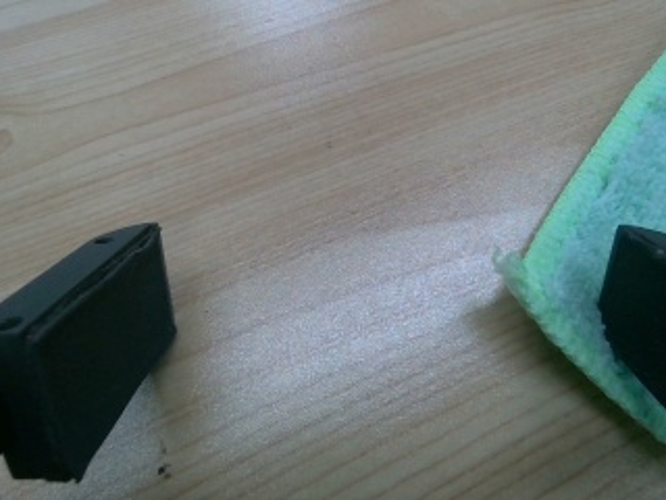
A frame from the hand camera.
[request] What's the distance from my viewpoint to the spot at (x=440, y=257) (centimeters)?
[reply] ~10.2 centimeters.
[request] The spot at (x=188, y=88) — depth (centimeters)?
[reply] ~12.4 centimeters.
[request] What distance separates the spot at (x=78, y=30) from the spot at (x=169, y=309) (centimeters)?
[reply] ~9.6 centimeters.
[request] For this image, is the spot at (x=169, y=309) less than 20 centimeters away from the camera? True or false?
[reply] True.
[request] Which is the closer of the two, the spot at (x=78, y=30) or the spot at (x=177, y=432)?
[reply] The spot at (x=177, y=432).
